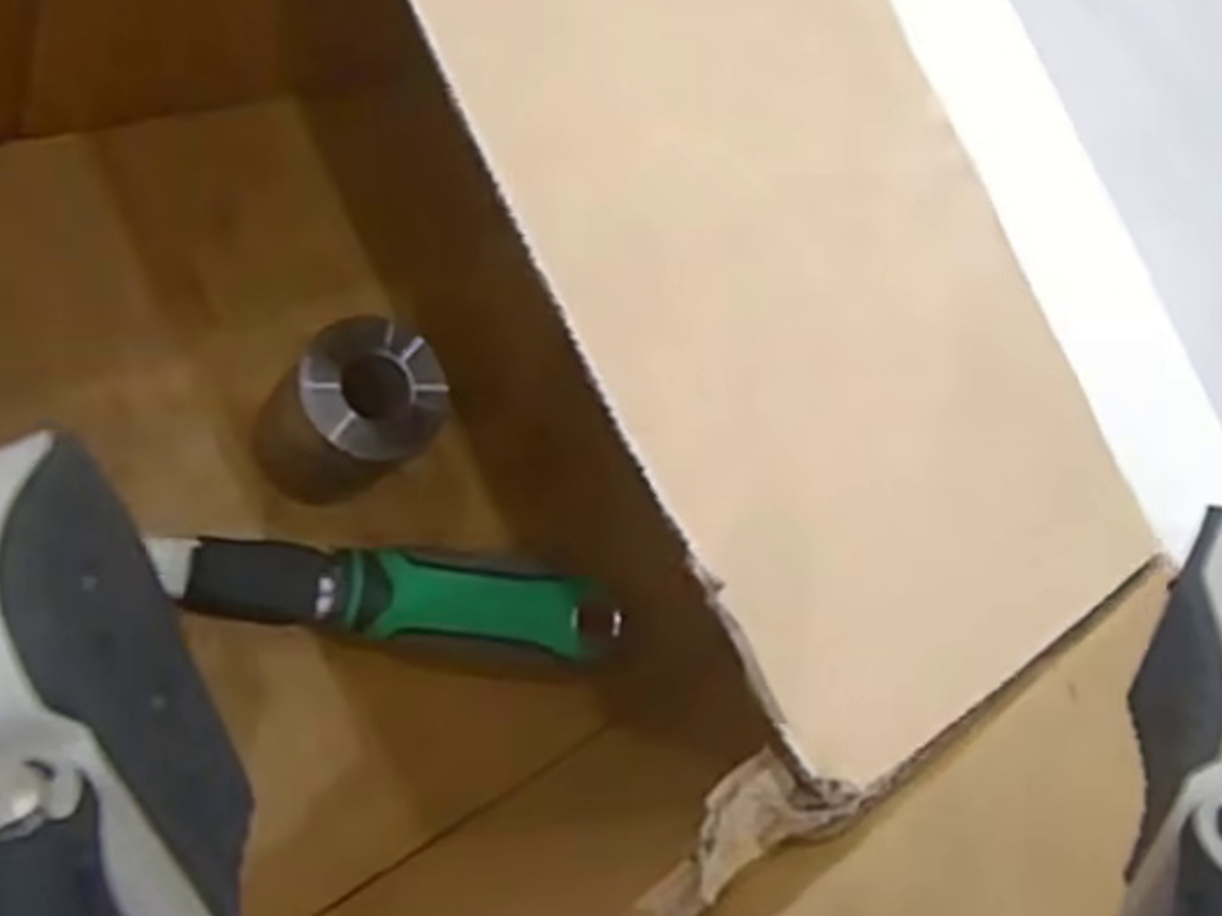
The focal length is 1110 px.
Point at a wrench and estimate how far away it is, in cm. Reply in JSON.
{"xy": [402, 604], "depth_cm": 29.5}
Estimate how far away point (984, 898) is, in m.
0.199
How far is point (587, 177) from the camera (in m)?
0.211
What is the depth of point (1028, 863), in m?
0.206
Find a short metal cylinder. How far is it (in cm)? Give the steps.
Location: (351, 409)
Opposite edges: (305, 344), (391, 474)
Size in the image = sqrt((391 - 305)^2 + (474 - 344)^2) = 156 px
True size: about 3.8 cm
Depth = focal length * true size / size in the image = 1110 * 3.8 / 156 = 27.0 cm
